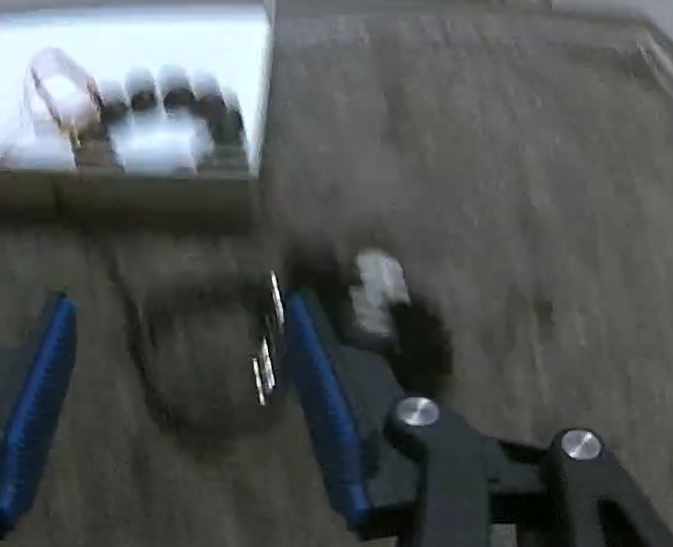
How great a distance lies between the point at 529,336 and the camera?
9.09 inches

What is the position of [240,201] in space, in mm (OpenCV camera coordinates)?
(-44, -33, 258)

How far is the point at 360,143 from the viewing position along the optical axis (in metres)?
0.309

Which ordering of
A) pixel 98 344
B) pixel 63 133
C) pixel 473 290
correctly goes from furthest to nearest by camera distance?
1. pixel 63 133
2. pixel 473 290
3. pixel 98 344

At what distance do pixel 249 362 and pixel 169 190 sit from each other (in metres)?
0.091

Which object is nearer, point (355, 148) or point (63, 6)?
point (355, 148)

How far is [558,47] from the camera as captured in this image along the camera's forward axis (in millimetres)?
402

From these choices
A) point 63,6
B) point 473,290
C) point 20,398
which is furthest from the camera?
point 63,6

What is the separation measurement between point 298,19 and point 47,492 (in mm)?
373

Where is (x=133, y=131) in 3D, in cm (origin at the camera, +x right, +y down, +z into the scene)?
(-11.4, -7.9, 30.1)

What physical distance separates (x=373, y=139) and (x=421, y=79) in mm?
78

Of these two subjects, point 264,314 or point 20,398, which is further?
point 264,314

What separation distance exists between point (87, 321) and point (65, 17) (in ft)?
1.031

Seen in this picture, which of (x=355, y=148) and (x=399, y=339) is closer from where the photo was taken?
(x=399, y=339)

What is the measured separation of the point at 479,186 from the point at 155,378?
0.185 m

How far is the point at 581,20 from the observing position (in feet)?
1.511

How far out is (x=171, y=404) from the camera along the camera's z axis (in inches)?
7.89

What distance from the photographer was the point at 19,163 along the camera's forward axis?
234 millimetres

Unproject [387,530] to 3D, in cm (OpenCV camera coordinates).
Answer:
(0.9, 3.7, 7.6)

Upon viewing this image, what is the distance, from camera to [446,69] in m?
0.370

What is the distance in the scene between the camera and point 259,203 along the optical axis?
10.76 inches

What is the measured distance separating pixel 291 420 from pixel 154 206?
0.124 metres

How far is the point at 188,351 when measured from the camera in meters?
0.216
